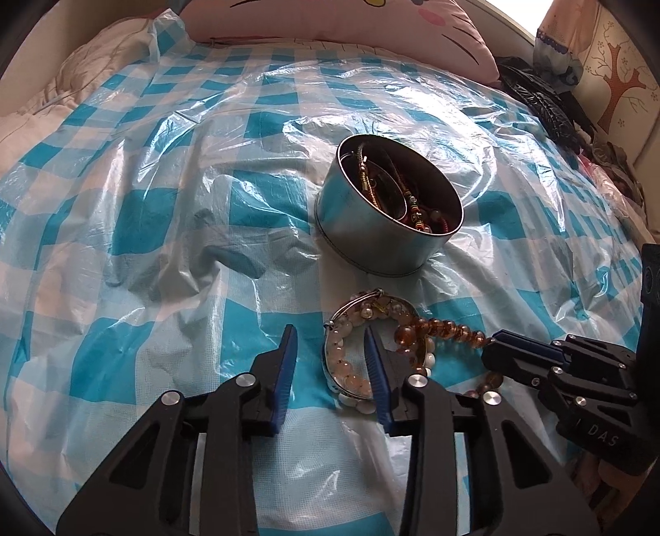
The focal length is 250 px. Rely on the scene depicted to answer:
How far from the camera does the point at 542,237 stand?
20.3 centimetres

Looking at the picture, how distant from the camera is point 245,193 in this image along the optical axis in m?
0.16

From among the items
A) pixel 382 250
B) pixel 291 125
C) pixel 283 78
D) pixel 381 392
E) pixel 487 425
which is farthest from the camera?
pixel 283 78

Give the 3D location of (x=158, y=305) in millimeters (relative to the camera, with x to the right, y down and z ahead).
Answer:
(-105, 23, 132)

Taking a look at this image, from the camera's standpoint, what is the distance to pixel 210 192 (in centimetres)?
15.3

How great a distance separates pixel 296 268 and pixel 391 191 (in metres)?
0.10

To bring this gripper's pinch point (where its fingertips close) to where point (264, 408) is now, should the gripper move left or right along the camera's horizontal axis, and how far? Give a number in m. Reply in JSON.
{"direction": "left", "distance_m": 0.020}

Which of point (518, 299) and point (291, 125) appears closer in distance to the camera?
point (518, 299)

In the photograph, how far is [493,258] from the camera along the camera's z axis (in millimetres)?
185

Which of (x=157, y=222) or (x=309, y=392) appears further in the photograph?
(x=157, y=222)

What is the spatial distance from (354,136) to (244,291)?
13.0 cm

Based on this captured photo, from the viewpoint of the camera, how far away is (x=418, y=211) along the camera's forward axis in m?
0.18

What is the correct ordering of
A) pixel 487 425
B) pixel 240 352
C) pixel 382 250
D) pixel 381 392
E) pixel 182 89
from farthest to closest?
pixel 182 89, pixel 382 250, pixel 240 352, pixel 381 392, pixel 487 425

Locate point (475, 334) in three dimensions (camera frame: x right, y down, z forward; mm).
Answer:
(90, 40, 132)

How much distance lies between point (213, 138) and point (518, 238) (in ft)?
1.00

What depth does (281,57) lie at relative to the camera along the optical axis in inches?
17.72

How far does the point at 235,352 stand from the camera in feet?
0.34

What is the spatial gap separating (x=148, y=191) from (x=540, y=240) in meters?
0.38

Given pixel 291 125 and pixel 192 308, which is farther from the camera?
pixel 291 125

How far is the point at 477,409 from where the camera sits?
0.210 ft

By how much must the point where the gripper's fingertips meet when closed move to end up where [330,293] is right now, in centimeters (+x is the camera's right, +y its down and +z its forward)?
(0.2, -2.0, 1.6)

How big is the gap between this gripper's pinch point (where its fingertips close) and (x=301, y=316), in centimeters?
1.8

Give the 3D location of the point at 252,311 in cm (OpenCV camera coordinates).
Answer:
(-3.9, 2.2, 12.7)

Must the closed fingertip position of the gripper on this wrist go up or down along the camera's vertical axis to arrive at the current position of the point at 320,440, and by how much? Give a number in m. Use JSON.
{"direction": "down", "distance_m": 0.035}

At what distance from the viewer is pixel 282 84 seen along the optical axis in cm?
32.9

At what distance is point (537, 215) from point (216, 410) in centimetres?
33.0

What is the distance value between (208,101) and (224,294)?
294 millimetres
